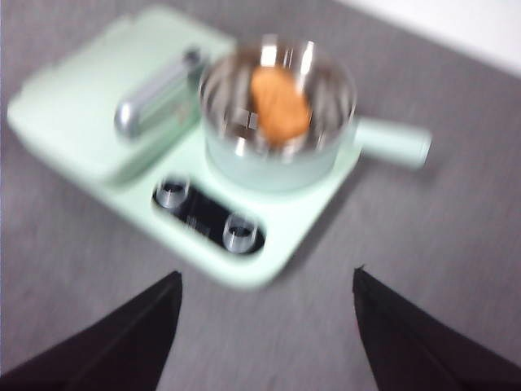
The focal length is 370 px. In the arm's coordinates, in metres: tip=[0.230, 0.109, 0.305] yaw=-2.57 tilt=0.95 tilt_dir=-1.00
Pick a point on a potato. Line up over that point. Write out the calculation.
Potato: pixel (279, 103)
Spot straight below the gripper: (263, 384)
Gap right in the picture ≈ 0.012 m
Gap up in the picture ≈ 0.235 m
Picture right, in the arm's axes = (cos(yaw), sin(yaw)) = (cos(-2.57), sin(-2.57)) = (-0.841, -0.541)
Picture up, in the arm's axes = (-sin(yaw), cos(yaw)) = (0.541, -0.841)
Move = gap right * picture right + gap up * picture up = 0.012 * (-0.841, -0.541) + 0.235 * (0.541, -0.841) = (0.117, -0.204) m
New position = tip + move = (0.230, 0.109) + (0.117, -0.204) = (0.347, -0.095) m
Distance to move = sqrt(0.117^2 + (-0.204)^2) = 0.235 m
Lined up before the move (within 0.02 m)? 0.235 >= 0.02, so no
